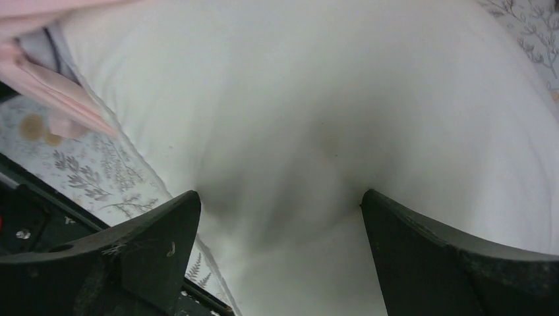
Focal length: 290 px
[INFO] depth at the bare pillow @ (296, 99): 15.5 centimeters
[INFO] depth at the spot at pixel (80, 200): 38.8 centimeters
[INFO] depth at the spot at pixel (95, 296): 6.7 centimeters
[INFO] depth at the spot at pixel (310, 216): 15.5 centimeters
